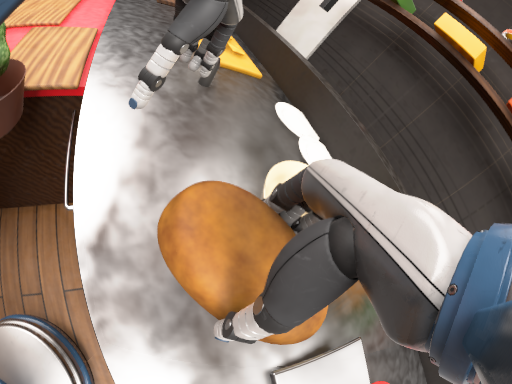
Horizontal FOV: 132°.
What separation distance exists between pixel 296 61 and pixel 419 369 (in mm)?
1661

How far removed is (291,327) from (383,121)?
6.479 feet

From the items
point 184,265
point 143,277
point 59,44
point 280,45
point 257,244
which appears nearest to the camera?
point 184,265

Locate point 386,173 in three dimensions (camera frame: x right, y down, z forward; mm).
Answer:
(520, -74, 782)

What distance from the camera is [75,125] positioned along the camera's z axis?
671 mm

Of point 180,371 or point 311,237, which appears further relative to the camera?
point 180,371

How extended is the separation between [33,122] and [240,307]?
0.998 metres

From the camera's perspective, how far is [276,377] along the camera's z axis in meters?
0.326

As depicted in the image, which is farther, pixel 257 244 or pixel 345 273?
pixel 257 244

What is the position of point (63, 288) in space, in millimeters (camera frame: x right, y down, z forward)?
(-1026, 514, 792)

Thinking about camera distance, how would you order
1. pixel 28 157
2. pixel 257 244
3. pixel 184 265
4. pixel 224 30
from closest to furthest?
pixel 184 265 < pixel 257 244 < pixel 224 30 < pixel 28 157

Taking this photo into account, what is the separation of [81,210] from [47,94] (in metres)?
0.533

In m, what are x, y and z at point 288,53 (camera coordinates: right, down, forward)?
(0.186, -0.792, 1.096)

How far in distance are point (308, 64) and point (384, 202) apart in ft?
4.024

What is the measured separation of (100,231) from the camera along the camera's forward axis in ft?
1.070

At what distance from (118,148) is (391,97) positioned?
1968 millimetres

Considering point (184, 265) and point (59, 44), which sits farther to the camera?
point (59, 44)

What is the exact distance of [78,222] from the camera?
12.09 inches

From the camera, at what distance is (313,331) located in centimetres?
20.2

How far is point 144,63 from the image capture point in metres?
0.642

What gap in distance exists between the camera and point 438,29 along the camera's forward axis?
75.1 centimetres

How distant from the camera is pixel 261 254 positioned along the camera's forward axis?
0.659 ft

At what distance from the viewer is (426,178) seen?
139.3cm
